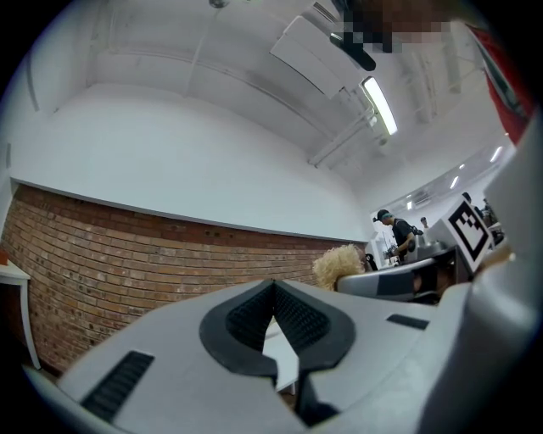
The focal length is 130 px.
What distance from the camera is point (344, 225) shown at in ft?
6.799

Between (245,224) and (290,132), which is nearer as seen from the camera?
(245,224)

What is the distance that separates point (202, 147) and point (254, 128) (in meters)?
1.009

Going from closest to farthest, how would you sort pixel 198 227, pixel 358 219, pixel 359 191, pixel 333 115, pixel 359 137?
pixel 198 227
pixel 333 115
pixel 359 137
pixel 358 219
pixel 359 191

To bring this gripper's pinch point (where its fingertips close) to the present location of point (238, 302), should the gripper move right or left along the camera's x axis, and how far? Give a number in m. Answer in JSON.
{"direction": "left", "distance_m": 0.027}

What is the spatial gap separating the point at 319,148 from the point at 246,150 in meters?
1.750

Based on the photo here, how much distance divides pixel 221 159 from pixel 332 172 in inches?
101.43

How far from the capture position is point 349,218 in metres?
2.339

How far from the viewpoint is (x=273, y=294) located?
9.9cm

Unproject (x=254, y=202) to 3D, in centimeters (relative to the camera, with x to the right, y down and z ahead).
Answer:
(-15.5, -13.1, 116.4)

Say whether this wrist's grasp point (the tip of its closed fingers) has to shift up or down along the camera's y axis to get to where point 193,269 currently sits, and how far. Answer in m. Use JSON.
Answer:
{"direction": "down", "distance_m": 0.327}

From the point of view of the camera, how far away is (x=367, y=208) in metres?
2.850

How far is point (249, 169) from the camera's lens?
4.225 ft

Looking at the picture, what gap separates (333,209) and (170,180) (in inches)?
85.19

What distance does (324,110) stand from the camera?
5.803 feet

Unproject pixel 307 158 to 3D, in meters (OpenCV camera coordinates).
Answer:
(0.677, -1.094, 2.267)

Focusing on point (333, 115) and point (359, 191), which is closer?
point (333, 115)

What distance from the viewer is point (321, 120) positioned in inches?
76.34

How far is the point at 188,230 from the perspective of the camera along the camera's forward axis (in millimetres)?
872

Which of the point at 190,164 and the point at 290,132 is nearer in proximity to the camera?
the point at 190,164

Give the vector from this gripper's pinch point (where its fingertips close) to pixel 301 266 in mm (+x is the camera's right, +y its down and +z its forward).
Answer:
(325, 510, 1249)

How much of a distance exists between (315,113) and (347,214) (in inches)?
78.40

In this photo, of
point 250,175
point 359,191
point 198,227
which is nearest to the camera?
point 198,227

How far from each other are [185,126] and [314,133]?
82.40 inches

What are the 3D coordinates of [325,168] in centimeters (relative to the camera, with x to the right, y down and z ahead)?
(118.7, -107.1, 262.6)

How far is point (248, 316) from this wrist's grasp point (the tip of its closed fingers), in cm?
4.9

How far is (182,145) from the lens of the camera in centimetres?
93.7
